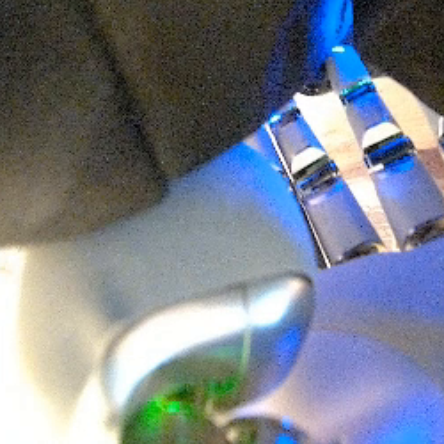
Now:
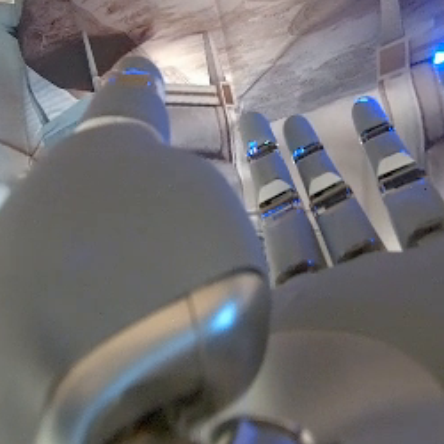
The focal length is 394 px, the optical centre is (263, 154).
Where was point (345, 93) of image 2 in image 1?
hidden
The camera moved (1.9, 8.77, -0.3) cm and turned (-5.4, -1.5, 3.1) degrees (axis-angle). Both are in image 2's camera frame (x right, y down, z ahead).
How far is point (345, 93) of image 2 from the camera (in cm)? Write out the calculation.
Same point in image 1: hidden, so can't triangulate
Depth by eye: about 33.2 cm
